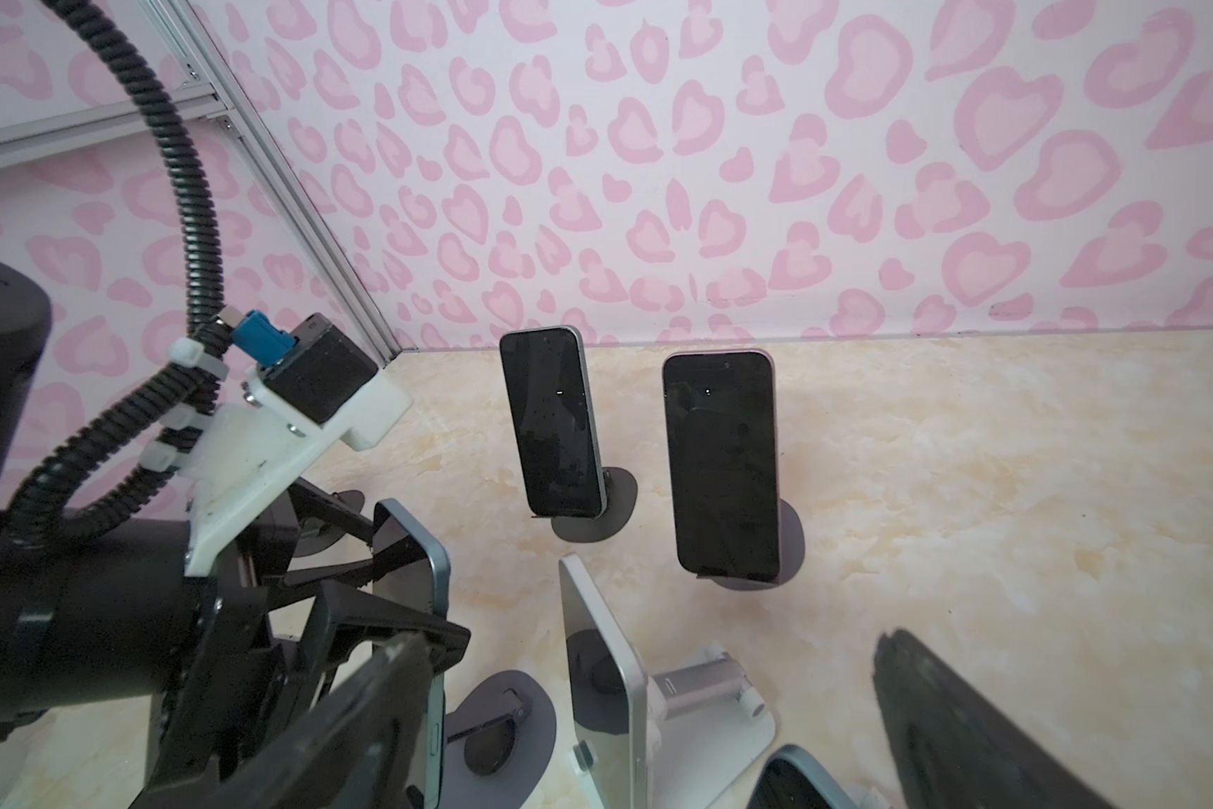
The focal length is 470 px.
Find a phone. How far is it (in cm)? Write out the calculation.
Location: (718, 384)
Endpoints: (717, 351), (726, 576)
Size in pixels = sqrt((726 - 717)^2 + (576 - 351)^2) = 225 px
Real size ≈ 14.5 cm
Depth = focal length * real size / size in pixels = 470 * 14.5 / 225 = 30.3 cm
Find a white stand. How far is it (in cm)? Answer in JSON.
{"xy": [714, 723], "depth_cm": 28.6}
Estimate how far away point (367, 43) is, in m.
0.553
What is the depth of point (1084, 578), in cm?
29.2
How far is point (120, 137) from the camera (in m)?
0.547
